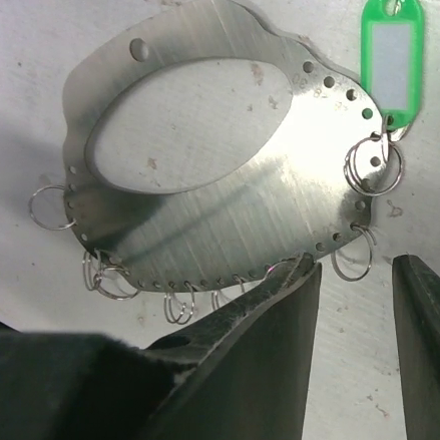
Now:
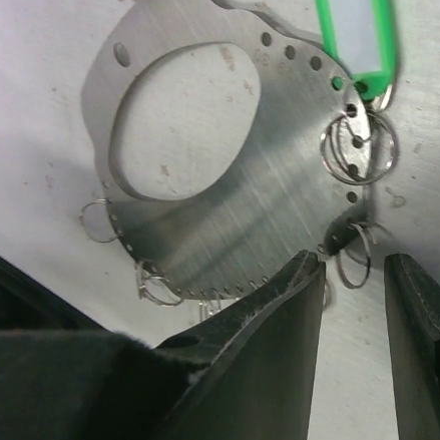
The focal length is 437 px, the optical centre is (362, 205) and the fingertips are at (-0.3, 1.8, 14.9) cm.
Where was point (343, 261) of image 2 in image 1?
[338, 258]
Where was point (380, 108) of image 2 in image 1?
[397, 138]
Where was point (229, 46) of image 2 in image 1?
[262, 64]
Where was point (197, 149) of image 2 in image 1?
[199, 148]
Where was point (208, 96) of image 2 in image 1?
[226, 103]
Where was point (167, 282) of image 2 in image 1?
[127, 274]
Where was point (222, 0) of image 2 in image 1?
[266, 26]
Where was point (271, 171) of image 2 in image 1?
[283, 177]
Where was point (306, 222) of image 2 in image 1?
[309, 222]
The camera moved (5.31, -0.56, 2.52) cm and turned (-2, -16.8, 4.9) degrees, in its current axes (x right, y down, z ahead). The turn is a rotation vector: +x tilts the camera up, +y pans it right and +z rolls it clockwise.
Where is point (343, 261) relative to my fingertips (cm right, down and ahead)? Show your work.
Same point in image 1: (338, 258)
Lens distortion: small
Without the rotation = (338, 258) rotated by (2, 16.8, -4.9) degrees = (472, 240)
Shift in x = 472 - 343 = 129 px
Pixels from centre = 472 - 362 = 110 px
Depth = (focal length × move right - pixels from centre × move ahead) / shift = (437 × 5.31 - 110 × 2.52) / 129 = (2320.47 - 277.2) / 129 = 2043.27 / 129 = 15.8 cm
Right of the camera = (x - centre x) × depth / focal length = (343 - 362) × 15.8 / 437 = -0.7 cm
Down from the camera = (y - centre y) × depth / focal length = (261 - 205) × 15.8 / 437 = 2.0 cm
Offset = (right, down, depth) - fingertips = (-0.7, 2.0, 15.8) - (-0.3, 1.8, 14.9) = (-0.4, 0.2, 0.9) cm
Would closing now pinch that exact spot? yes
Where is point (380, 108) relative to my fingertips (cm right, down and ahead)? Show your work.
Same point in image 1: (397, 138)
Lens distortion: small
Without the rotation = (397, 138) rotated by (2, 16.8, -4.9) degrees = (526, 108)
Shift in x = 526 - 380 = 146 px
Pixels from centre = 526 - 362 = 164 px
Depth = (focal length × move right - pixels from centre × move ahead) / shift = (437 × 5.31 - 164 × 2.52) / 146 = (2320.47 - 413.28) / 146 = 1907.19 / 146 = 13.1 cm
Right of the camera = (x - centre x) × depth / focal length = (380 - 362) × 13.1 / 437 = 0.5 cm
Down from the camera = (y - centre y) × depth / focal length = (108 - 205) × 13.1 / 437 = -2.9 cm
Offset = (right, down, depth) - fingertips = (0.5, -2.9, 13.1) - (-0.3, 1.8, 14.9) = (0.8, -4.7, -1.8) cm
Would closing now pinch that exact spot? no
